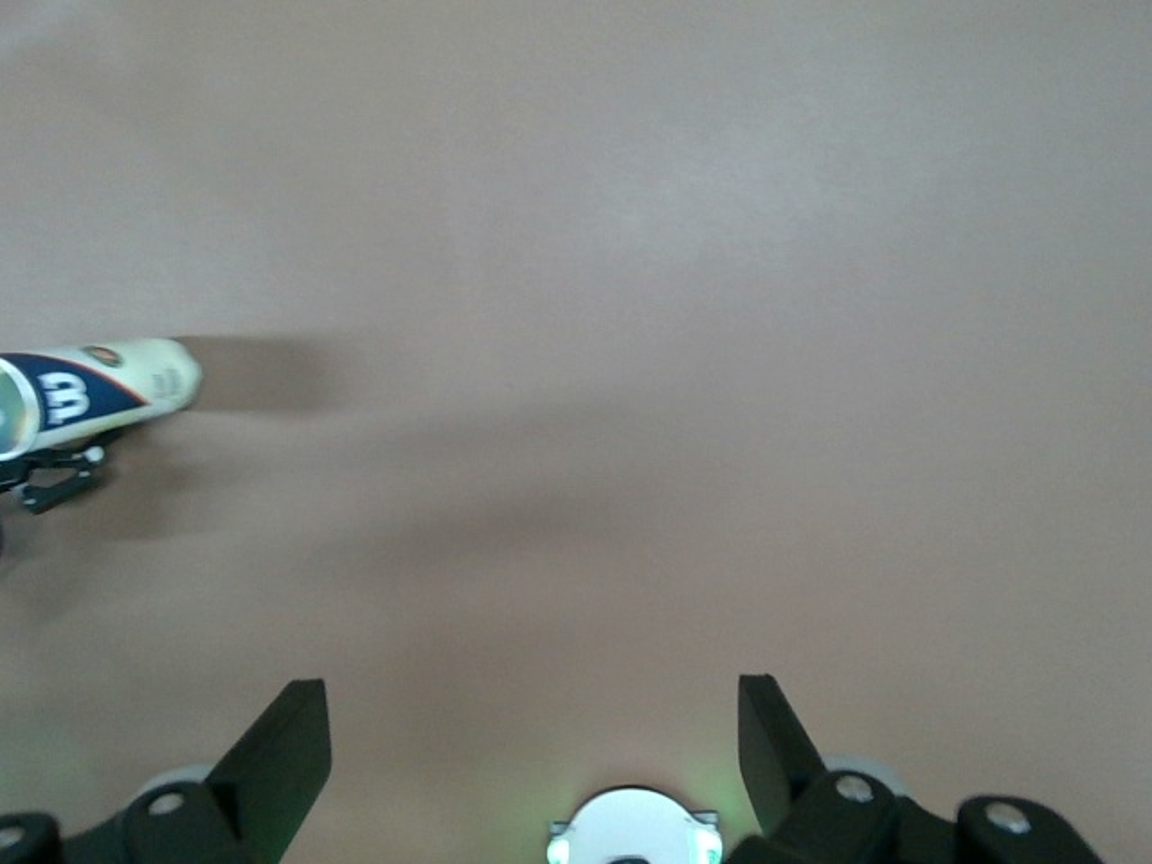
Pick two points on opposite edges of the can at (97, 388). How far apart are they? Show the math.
Actual size ≈ 7.2 cm
Endpoints: (93, 344), (102, 431)
Size in the image = √((102 − 93)² + (431 − 344)²) = 87 px
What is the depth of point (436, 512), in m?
0.701
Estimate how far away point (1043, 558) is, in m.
0.675
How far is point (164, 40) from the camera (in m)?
0.623
